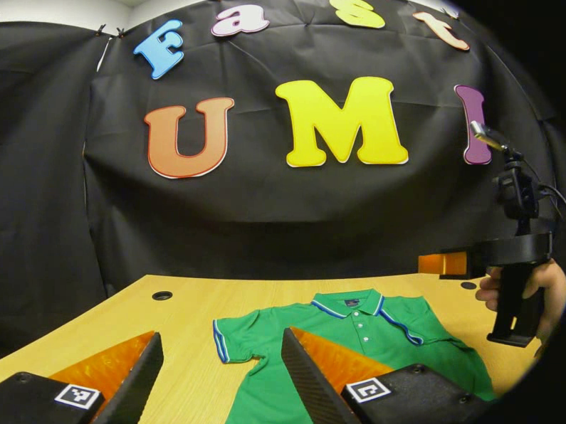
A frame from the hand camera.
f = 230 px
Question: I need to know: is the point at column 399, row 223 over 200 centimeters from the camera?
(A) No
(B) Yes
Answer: A

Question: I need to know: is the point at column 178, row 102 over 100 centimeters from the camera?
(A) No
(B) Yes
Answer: A

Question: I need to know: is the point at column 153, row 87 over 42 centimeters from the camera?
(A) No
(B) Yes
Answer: B

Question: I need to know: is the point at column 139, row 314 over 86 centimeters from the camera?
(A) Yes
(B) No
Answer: B

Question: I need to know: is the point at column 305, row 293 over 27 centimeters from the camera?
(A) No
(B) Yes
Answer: B

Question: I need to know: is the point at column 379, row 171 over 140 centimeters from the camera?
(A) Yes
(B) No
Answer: B

